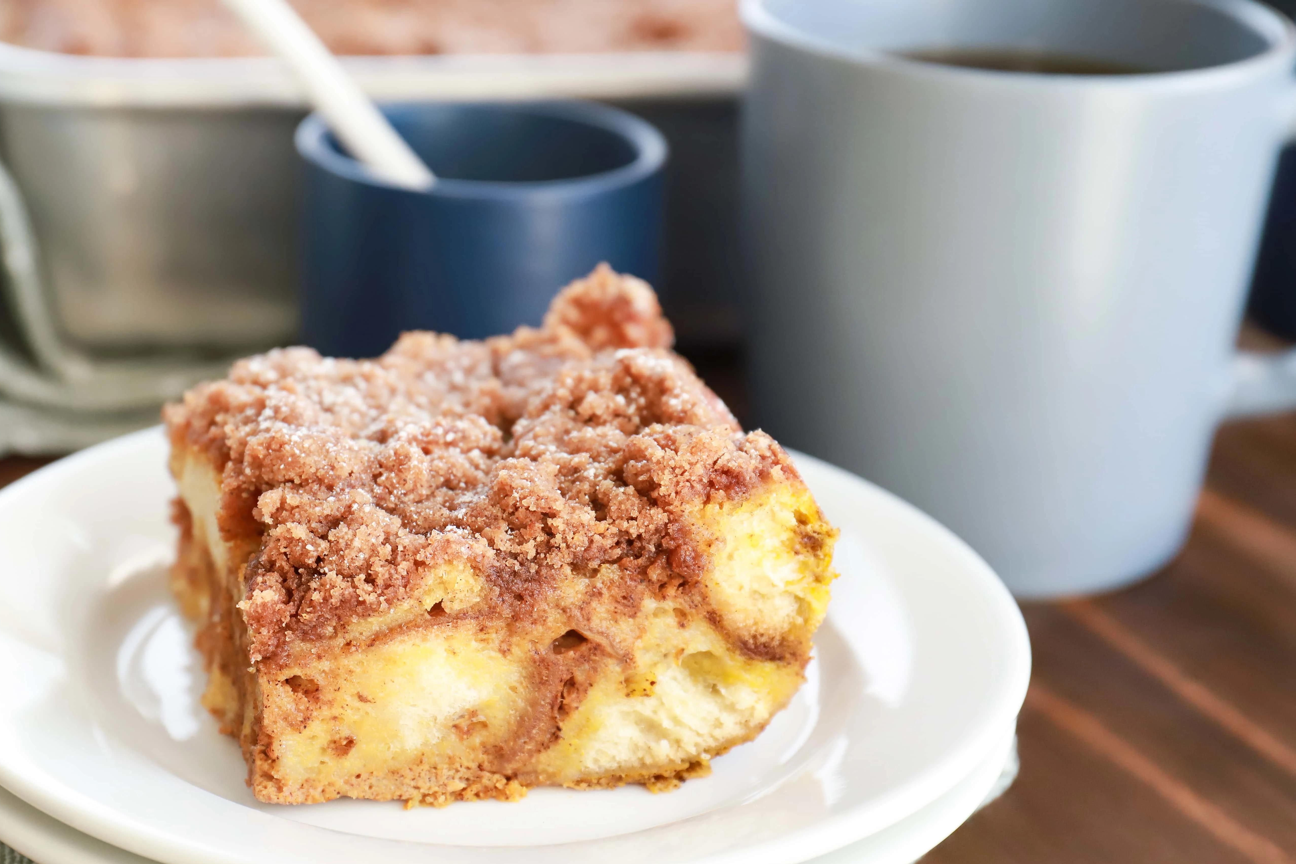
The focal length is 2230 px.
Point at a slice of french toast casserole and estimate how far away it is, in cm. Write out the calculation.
Location: (493, 562)
Opposite edges: (175, 566), (829, 557)
Size in pixels = √((829 − 175)² + (566 − 557)²) = 654 px
Actual size ≈ 9.3 cm
Depth = focal length × actual size / size in pixels = 2230 × 9.3 / 654 = 31.7 cm
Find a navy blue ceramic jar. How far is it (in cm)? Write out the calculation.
Location: (473, 221)
Opposite edges: (301, 270), (663, 163)
Size in pixels = √((663 − 301)² + (270 − 163)²) = 377 px
Actual size ≈ 7.2 cm
Depth = focal length × actual size / size in pixels = 2230 × 7.2 / 377 = 42.6 cm
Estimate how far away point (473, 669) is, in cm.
31.4
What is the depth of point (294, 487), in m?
0.314
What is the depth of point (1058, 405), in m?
0.392
